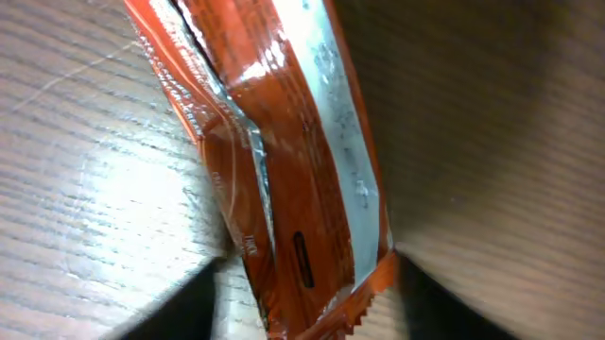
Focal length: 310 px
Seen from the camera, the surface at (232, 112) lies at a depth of 70 millimetres.
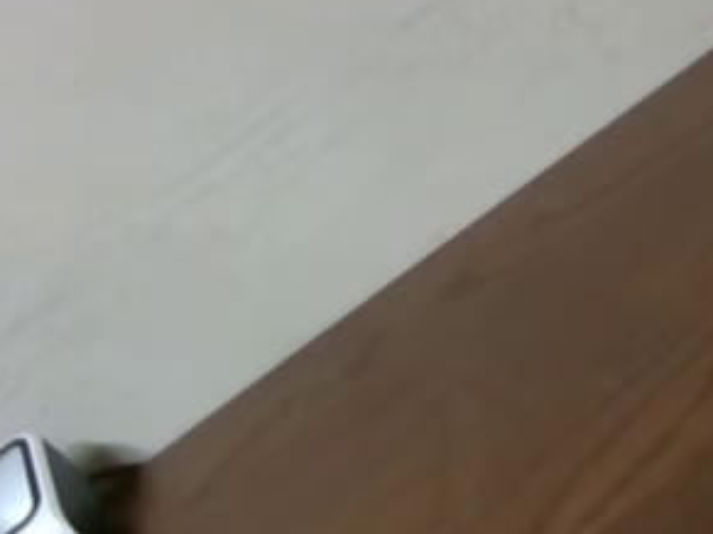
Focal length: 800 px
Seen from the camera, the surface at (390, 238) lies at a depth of 622 millimetres.
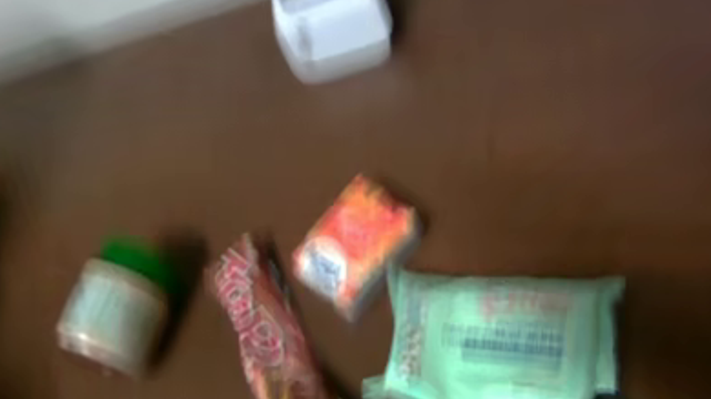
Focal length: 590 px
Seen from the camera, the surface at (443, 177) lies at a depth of 415 millimetres.
